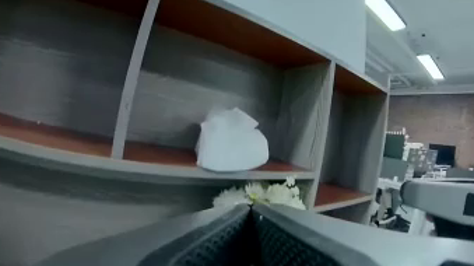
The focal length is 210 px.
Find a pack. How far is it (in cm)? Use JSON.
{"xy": [234, 140], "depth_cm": 26.1}
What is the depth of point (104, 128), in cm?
28.9
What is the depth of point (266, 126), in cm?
44.9
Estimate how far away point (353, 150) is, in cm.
54.7
